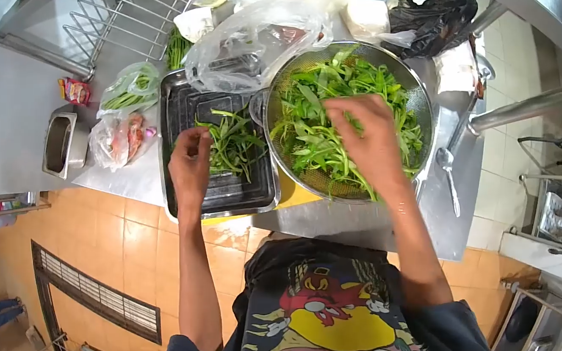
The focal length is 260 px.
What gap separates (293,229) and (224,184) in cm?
17.5

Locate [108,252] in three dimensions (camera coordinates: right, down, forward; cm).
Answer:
(-129.1, 51.8, 155.5)

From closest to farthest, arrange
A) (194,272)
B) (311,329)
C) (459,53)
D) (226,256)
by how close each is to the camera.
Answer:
(311,329) → (194,272) → (459,53) → (226,256)

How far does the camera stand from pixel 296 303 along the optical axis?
330mm

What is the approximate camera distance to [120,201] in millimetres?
1544

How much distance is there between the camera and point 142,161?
588mm

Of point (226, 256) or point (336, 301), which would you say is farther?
point (226, 256)

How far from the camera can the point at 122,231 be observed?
1521 millimetres

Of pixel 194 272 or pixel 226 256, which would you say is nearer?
pixel 194 272

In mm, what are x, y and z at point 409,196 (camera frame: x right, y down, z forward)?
(161, 24, 298)

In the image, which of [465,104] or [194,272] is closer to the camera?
[194,272]

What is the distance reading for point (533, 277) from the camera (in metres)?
1.137

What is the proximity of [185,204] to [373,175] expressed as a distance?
0.895 ft

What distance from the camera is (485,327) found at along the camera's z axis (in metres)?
1.214

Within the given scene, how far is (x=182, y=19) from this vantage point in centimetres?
52.7

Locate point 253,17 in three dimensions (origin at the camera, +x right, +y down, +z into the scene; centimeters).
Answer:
(-5.5, -28.4, 40.2)

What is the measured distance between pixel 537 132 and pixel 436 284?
2.074 meters

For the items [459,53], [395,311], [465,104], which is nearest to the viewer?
[395,311]

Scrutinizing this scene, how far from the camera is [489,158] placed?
131.6cm

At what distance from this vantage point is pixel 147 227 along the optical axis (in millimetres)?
1566

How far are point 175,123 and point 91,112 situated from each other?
0.340 metres

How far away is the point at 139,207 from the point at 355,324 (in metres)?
1.697

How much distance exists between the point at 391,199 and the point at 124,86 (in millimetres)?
573
